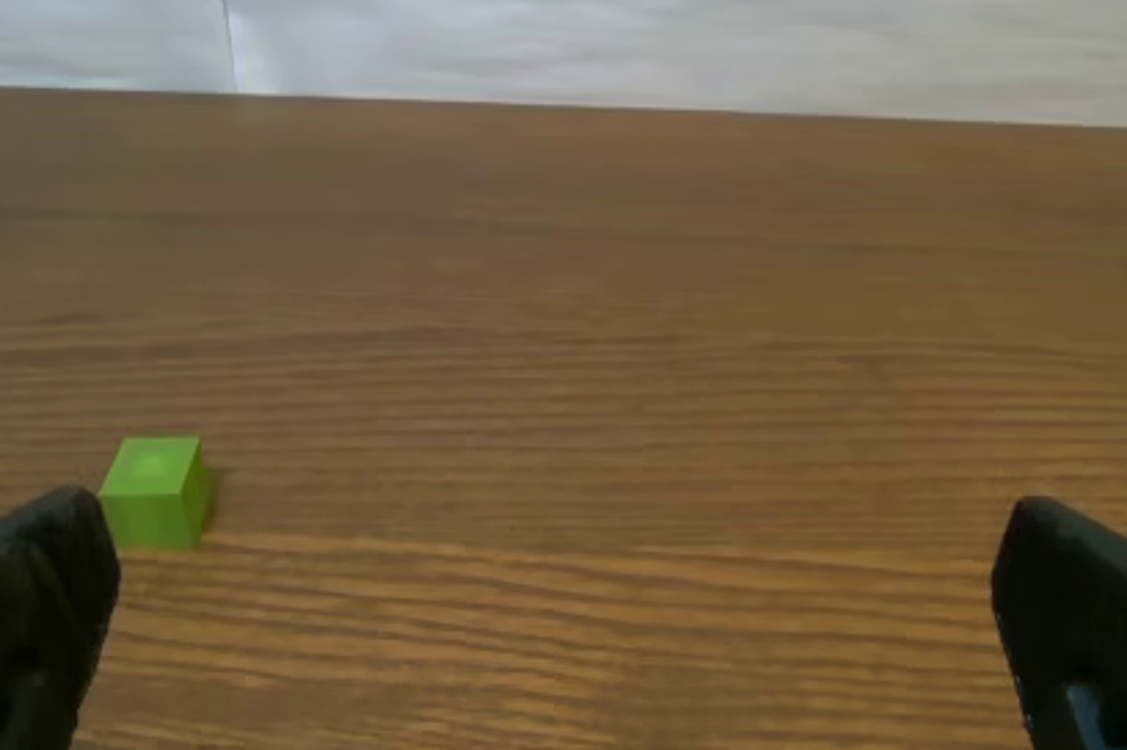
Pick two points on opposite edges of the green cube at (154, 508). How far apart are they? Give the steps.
Real span: about 3.6 cm
Endpoints: (154, 439), (154, 547)
Apparent span = 547 - 439 = 108 px
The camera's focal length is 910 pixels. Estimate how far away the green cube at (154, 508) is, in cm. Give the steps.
Distance = focal length * real span / apparent span = 910 * 3.6 / 108 = 30.3 cm
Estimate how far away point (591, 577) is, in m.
0.298
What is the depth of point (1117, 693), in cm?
7.9
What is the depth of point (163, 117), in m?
0.605
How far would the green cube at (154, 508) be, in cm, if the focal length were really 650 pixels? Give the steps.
Distance = focal length * real span / apparent span = 650 * 3.6 / 108 = 21.7 cm
